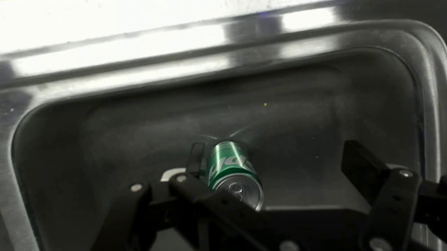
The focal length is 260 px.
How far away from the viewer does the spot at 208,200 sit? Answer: 3.7 inches
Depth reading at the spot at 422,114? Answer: 9.3 inches
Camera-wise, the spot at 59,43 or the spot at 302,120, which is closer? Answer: the spot at 59,43
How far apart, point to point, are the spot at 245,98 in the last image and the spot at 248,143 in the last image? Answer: 2.4 inches
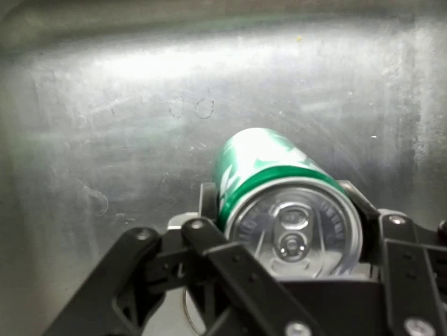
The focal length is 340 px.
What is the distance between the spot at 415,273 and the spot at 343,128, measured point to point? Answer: 8.4 inches
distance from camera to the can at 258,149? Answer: 6.9 inches
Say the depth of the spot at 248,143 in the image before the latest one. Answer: 13.6 inches
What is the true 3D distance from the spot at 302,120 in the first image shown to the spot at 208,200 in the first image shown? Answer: 10.8 inches
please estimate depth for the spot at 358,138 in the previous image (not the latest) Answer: 13.3 inches
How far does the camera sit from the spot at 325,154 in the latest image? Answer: 11.6 inches
